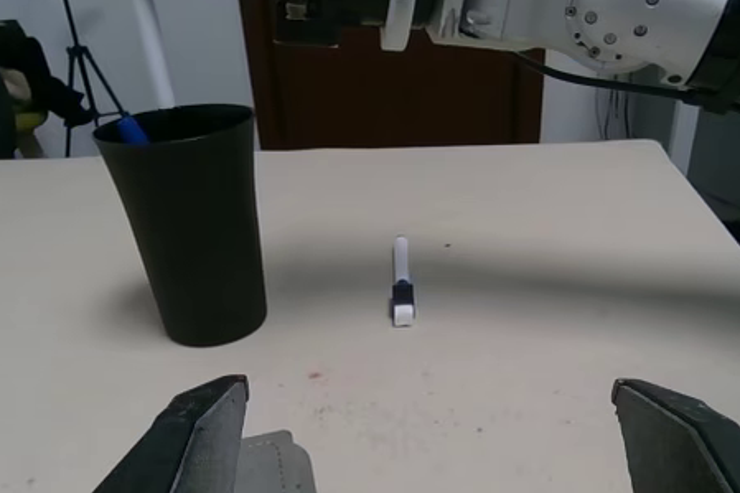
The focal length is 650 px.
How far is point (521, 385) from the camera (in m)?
0.304
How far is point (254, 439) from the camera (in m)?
0.238
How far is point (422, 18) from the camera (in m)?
0.277
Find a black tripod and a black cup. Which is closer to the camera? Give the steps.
Black tripod: at (79, 51), depth ~ 207.9 cm
Black cup: at (187, 183), depth ~ 29.9 cm
Depths: 29.9 < 207.9
Closer to the camera: black cup
